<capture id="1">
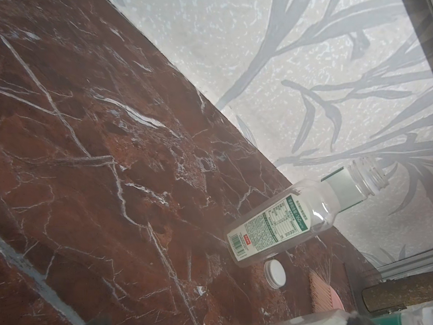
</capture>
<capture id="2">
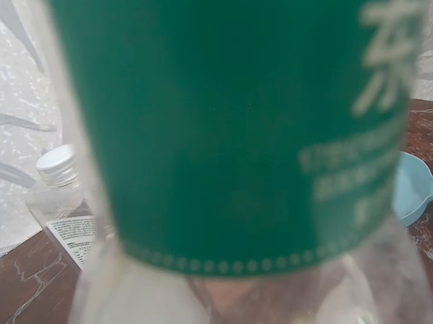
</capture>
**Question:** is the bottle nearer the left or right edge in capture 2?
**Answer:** Left

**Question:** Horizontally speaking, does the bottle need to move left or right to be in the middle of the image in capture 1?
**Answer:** Left

